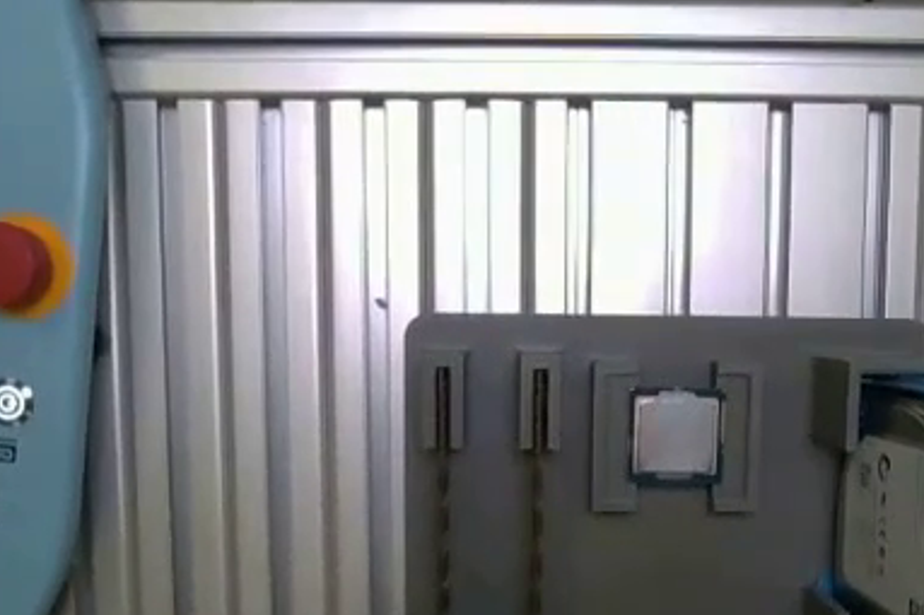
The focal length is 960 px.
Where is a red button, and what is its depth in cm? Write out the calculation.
Location: (1, 256)
Opposite edges: (3, 223), (3, 309)
Span in the image = 309 − 223 = 86 px
Real span ≈ 2.9 cm
Depth = focal length × real span / span in the image = 960 × 2.9 / 86 = 32.4 cm
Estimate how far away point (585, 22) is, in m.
0.363
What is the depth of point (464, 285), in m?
0.373
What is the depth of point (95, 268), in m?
0.343
